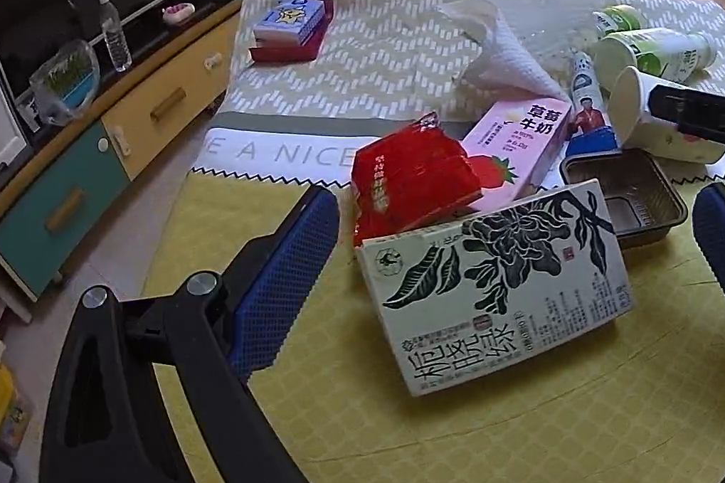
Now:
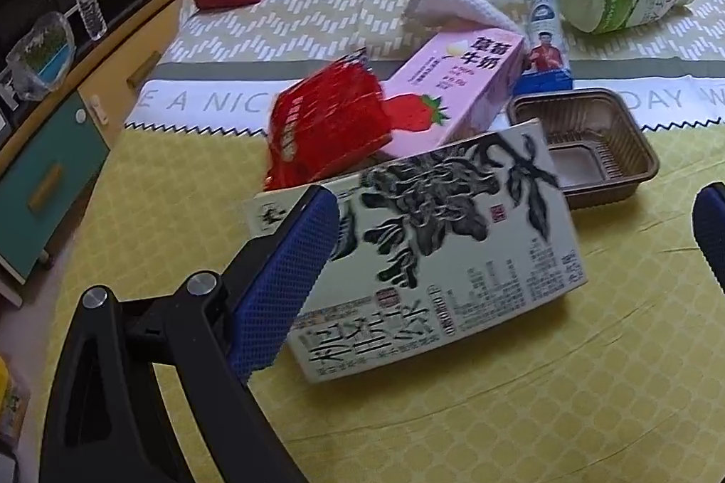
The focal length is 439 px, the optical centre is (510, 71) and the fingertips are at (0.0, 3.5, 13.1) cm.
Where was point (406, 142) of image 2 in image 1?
[487, 198]
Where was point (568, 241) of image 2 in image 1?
[620, 275]
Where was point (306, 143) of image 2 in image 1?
[398, 197]
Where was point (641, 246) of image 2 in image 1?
[672, 280]
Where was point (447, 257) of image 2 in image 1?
[529, 289]
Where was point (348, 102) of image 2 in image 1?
[435, 163]
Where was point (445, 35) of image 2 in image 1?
[503, 103]
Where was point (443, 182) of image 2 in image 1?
[527, 230]
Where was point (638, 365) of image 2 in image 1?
[674, 374]
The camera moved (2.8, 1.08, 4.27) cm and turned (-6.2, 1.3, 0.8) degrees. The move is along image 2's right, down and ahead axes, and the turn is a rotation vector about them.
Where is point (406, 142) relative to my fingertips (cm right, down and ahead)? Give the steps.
In image 1: (487, 198)
Lens distortion: small
Corrected for the turn = (487, 198) rotated by (6.2, -1.3, -0.8) degrees = (479, 148)
Shift in x = 479 - 406 = 73 px
Pixels from centre = 479 - 510 = -31 px
Depth = (focal length · move right - pixels from centre · move ahead) / shift = (439 · 2.8 - (-31) · 4.27) / 73 = (1229.2 - (-132.37)) / 73 = 1361.57 / 73 = 18.7 cm
Right of the camera = (x - centre x) · depth / focal length = (406 - 510) · 18.7 / 439 = -4.4 cm
Down from the camera = (y - centre y) · depth / focal length = (142 - 71) · 18.7 / 439 = 3.0 cm
Offset = (right, down, depth) - fingertips = (-4.4, 3.0, 18.7) - (0.0, 3.5, 13.1) = (-4.4, -0.5, 5.6) cm
Between the fingers? no
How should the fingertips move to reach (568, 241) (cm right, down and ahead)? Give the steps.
In image 1: (620, 275)
Lens distortion: too large to triangulate
Depth ≈ 16.2 cm
Right of the camera ≈ 2.3 cm
Down from the camera ≈ 6.7 cm
Offset = (right, down, depth) - fingertips = (2.3, 6.7, 16.2) - (0.0, 3.5, 13.1) = (2.3, 3.2, 3.1) cm
Between the fingers? no
